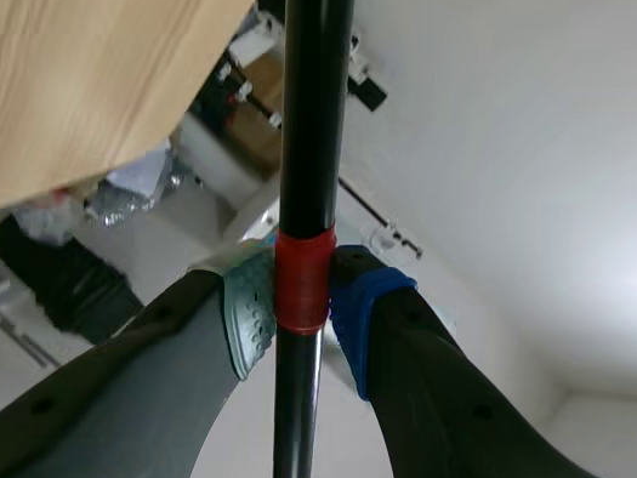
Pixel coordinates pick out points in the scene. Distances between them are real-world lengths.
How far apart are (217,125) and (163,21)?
6.501 ft

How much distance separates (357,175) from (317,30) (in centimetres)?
241.5

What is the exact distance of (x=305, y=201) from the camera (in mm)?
109

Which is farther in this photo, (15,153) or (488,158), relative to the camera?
(488,158)

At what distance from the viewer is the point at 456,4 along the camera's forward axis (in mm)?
1368

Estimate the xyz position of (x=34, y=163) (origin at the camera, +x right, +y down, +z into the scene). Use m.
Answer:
(-0.207, -0.055, 0.356)

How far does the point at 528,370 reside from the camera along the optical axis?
2504 mm

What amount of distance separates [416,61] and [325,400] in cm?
160.2

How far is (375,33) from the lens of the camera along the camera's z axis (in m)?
1.674

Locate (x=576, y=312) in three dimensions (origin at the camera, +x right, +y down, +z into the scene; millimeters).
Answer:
(1123, 319, 1985)

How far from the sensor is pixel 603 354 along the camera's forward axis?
2.063 meters

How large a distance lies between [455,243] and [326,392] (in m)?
0.971

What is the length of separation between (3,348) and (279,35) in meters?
1.779

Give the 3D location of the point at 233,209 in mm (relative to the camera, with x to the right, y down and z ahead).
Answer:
(-410, -144, 2344)

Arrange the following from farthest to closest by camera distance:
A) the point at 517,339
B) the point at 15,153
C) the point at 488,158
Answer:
the point at 517,339 > the point at 488,158 > the point at 15,153

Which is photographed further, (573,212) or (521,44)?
(573,212)

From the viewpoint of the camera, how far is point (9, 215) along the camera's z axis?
1.968 m

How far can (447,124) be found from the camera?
174.4 cm

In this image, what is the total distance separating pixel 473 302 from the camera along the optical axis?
8.268ft

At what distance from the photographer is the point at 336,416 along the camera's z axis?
231.1 cm

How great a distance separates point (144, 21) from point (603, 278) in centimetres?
185.2

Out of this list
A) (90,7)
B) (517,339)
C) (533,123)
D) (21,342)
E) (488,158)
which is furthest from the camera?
(517,339)
